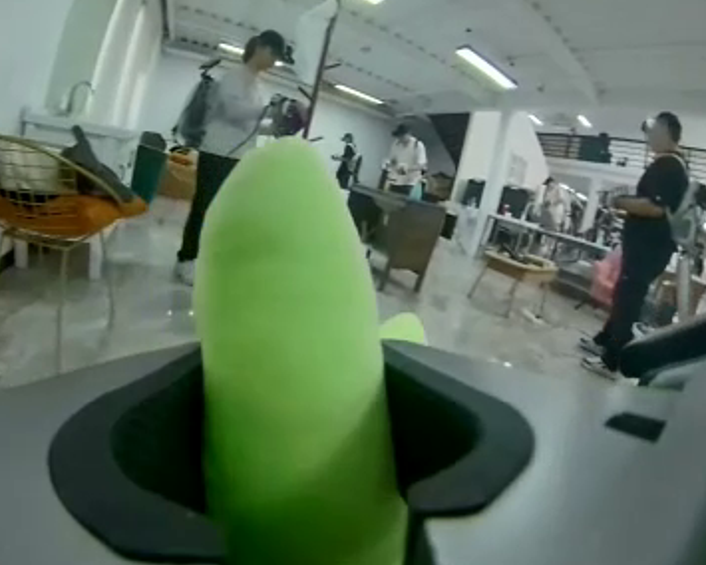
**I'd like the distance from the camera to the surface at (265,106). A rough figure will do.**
about 1.37m

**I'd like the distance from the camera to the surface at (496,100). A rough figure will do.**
about 4.64m

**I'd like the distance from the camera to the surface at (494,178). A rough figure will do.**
about 4.98m

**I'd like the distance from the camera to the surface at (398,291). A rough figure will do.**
about 2.62m

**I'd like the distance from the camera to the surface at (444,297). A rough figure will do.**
about 2.78m

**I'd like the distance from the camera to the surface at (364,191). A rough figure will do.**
about 2.67m

